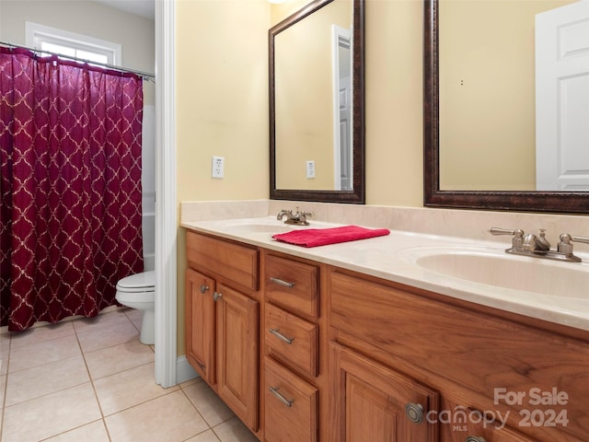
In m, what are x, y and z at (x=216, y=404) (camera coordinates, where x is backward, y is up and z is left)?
(-1.57, -0.85, 0.36)

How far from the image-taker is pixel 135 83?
8.70 ft

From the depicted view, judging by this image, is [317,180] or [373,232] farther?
[317,180]

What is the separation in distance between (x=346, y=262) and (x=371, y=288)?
0.29 ft

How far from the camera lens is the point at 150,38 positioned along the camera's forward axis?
3.10 metres

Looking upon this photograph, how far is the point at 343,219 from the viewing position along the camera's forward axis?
159 cm

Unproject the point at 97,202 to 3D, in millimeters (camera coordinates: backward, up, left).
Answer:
(-2531, 142, 1486)

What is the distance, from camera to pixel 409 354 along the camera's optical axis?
0.69 m

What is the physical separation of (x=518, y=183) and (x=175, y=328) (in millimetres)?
1631

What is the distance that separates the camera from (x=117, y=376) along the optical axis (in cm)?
179

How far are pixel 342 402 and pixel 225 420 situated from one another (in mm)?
851

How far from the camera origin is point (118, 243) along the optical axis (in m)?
2.66

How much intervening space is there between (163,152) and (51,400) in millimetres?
1277

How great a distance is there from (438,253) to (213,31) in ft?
5.30

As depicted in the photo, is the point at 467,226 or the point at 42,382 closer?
the point at 467,226

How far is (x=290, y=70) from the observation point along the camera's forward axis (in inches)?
74.3

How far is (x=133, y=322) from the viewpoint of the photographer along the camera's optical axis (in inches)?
99.3

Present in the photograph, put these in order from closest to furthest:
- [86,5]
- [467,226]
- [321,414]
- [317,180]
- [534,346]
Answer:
[534,346]
[321,414]
[467,226]
[317,180]
[86,5]

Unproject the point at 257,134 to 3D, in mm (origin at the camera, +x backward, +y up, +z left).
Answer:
(-2000, 512, 222)

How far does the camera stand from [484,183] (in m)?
1.14

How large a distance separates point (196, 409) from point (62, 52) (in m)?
2.98

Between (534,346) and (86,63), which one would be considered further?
(86,63)

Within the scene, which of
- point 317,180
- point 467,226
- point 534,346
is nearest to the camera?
point 534,346
